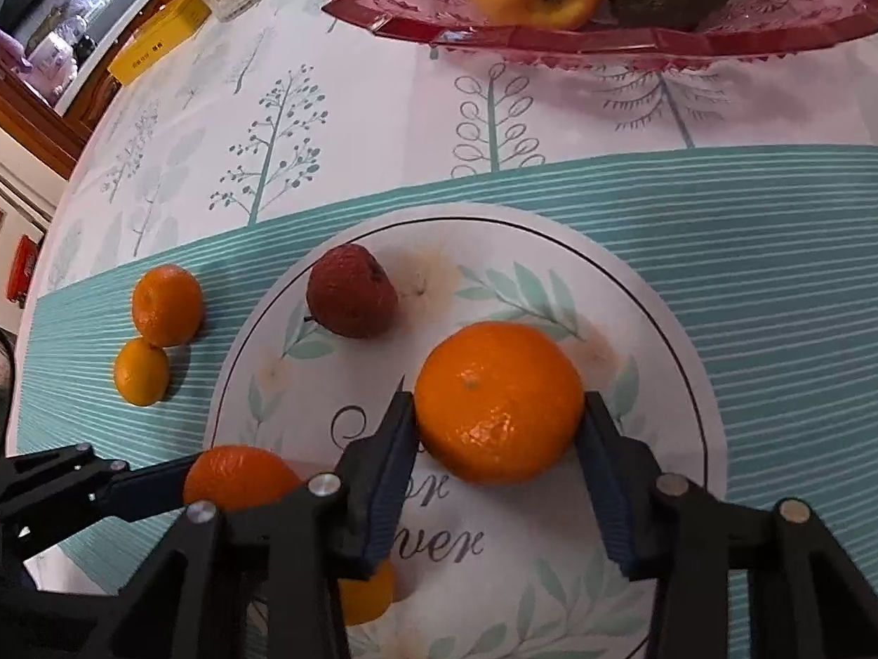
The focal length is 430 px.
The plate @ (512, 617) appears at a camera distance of 10.7 centimeters.
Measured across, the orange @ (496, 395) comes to 4.3 centimeters.
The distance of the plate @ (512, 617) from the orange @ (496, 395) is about 8.0 centimeters.
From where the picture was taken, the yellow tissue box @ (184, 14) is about 35.5 centimeters away.
